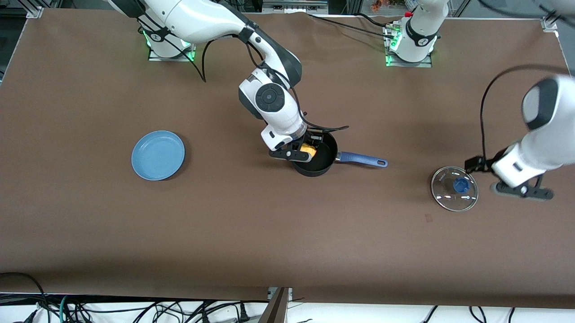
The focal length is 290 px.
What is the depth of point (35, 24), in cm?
131.2
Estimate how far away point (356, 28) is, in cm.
129.5
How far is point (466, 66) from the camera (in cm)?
124.5
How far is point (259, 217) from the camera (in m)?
1.04
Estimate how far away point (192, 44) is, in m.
1.28
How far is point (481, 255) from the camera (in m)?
1.00
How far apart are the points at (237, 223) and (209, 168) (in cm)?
23.6
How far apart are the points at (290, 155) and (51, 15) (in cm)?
136.8
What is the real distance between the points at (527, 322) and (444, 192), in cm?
47.3
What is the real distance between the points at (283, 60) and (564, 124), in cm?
56.3
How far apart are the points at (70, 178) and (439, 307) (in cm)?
137.2
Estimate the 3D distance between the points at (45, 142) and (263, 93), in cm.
100.6
